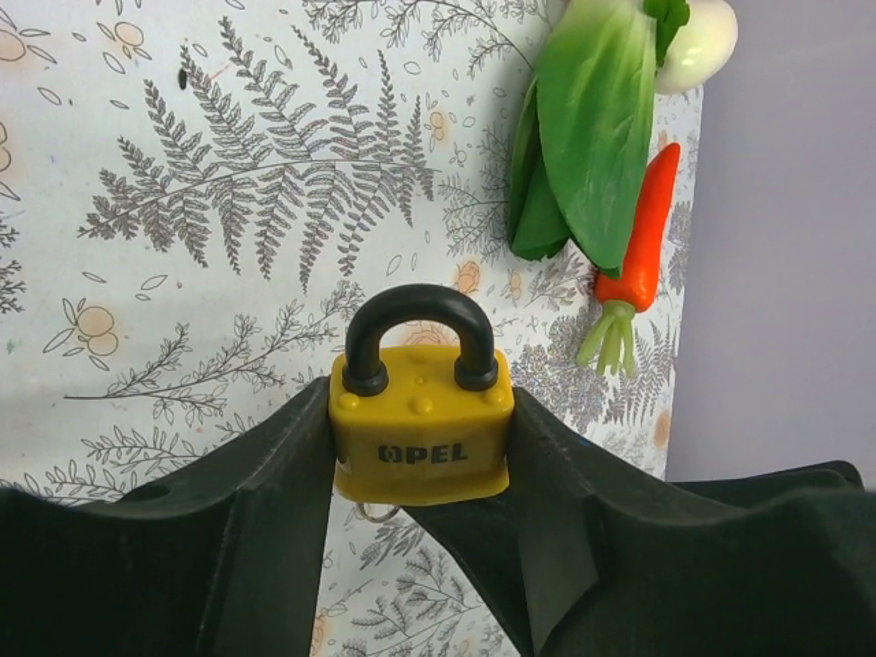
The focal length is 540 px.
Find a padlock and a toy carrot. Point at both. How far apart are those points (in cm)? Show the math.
Padlock: pixel (420, 411), depth: about 12.2 cm
Toy carrot: pixel (627, 294), depth: about 37.5 cm
Offset in the image plane: about 14.9 cm
Depth offset = 37.5 - 12.2 = 25.3 cm
Total distance = sqrt(offset in the image plane^2 + depth offset^2) = sqrt(14.9^2 + 25.3^2) = 29.4 cm
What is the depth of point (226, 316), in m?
0.200
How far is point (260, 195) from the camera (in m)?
0.204
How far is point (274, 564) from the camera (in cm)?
8.4
